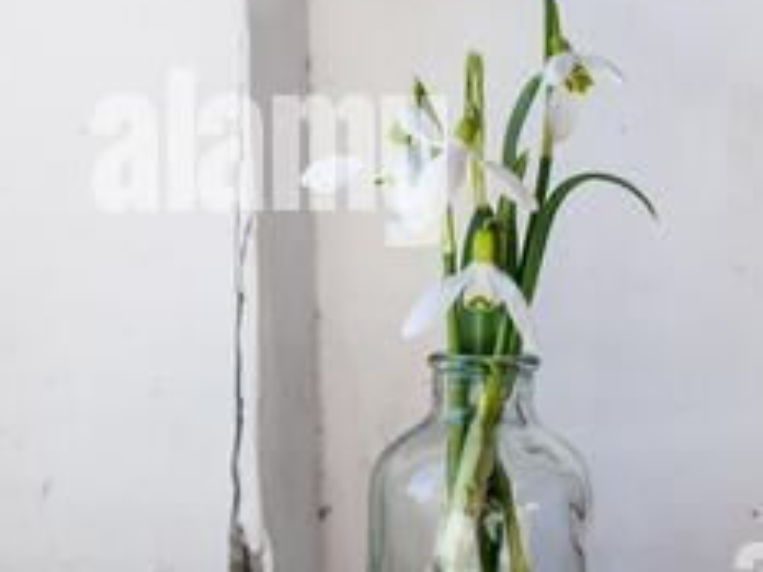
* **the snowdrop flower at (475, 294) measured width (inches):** 1
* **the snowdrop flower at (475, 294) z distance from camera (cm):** 68
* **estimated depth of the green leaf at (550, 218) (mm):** 702
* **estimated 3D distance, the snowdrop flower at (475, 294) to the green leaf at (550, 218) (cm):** 4
